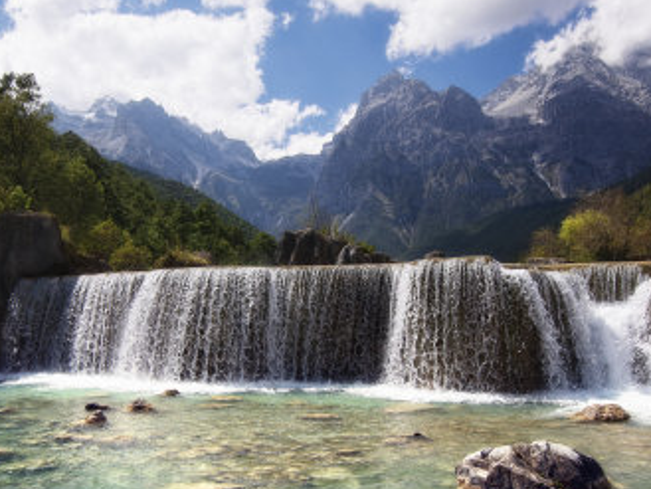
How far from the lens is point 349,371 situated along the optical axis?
65.1 feet

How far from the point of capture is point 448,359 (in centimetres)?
1768

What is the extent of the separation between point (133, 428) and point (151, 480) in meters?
4.05

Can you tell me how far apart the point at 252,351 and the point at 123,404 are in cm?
630

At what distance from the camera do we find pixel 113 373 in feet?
75.1

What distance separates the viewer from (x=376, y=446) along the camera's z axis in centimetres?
992

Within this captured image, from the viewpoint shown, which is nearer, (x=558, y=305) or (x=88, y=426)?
(x=88, y=426)

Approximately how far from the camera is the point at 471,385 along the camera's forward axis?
670 inches

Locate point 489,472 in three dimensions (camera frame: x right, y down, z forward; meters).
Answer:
(2.03, 2.80, 6.88)

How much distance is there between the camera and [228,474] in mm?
8409

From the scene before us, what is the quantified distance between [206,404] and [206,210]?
47826 mm

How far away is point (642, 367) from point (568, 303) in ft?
9.03

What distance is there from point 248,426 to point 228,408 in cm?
262

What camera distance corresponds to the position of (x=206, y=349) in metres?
21.5

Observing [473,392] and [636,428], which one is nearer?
[636,428]

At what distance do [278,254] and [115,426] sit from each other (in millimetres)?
28460

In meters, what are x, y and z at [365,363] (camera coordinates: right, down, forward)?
(1.41, 4.10, 19.68)

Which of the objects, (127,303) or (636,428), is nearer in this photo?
(636,428)

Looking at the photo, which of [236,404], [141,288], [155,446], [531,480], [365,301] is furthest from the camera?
[141,288]

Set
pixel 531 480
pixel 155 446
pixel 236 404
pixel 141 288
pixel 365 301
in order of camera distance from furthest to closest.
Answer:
1. pixel 141 288
2. pixel 365 301
3. pixel 236 404
4. pixel 155 446
5. pixel 531 480

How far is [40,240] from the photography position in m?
28.6

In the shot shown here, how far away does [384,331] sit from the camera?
1957 cm

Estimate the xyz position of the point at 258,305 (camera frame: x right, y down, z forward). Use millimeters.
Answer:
(-2398, 2270, 21347)
